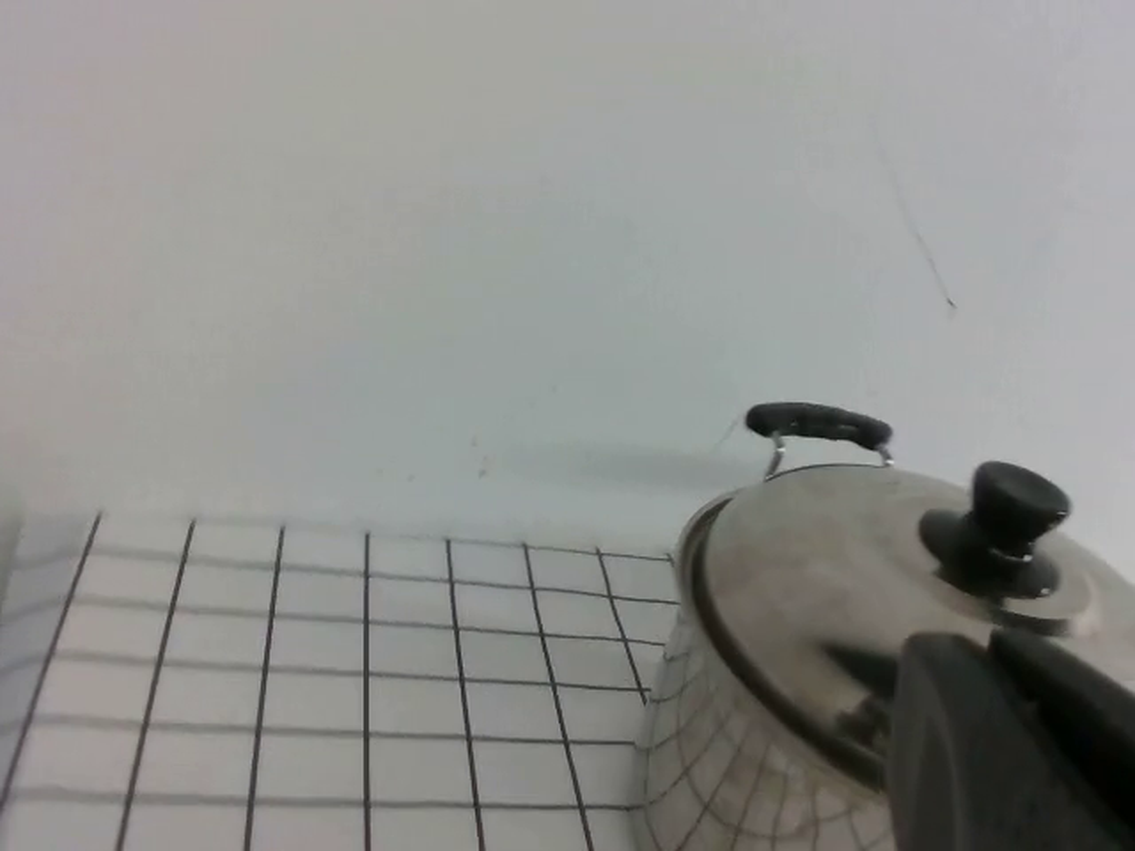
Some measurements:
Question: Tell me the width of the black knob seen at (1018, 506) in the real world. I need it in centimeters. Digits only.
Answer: 3.3

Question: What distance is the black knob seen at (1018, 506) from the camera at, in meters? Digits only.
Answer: 0.396

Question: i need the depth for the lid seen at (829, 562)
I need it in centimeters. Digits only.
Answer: 41.4

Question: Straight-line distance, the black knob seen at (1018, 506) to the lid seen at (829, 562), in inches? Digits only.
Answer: 2.8

